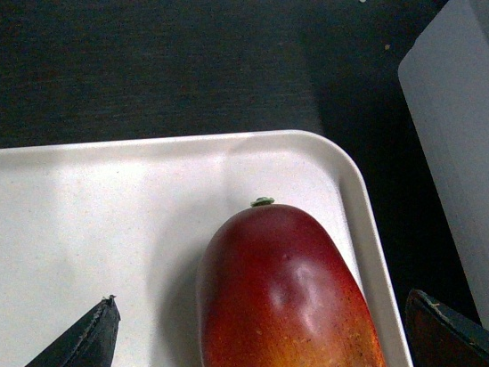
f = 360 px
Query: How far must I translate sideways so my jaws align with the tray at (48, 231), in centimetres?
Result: Left by 9.1 centimetres.
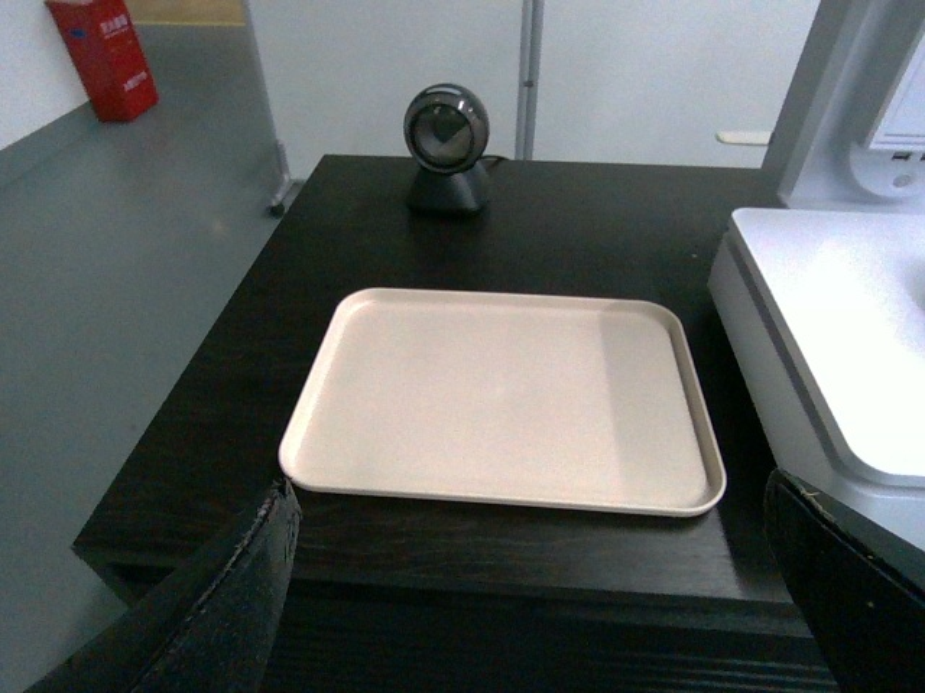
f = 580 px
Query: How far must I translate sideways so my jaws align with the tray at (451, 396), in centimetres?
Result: Left by 2.7 centimetres.
